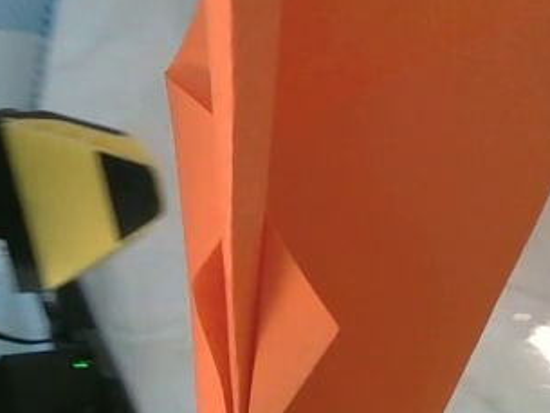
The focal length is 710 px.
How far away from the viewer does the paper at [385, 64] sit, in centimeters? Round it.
10 cm
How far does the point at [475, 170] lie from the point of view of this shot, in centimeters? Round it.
11 cm
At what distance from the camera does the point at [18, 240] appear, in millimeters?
234 mm
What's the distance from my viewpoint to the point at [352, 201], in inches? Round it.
4 in
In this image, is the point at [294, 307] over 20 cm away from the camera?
No
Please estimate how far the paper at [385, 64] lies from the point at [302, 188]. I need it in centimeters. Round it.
2 cm
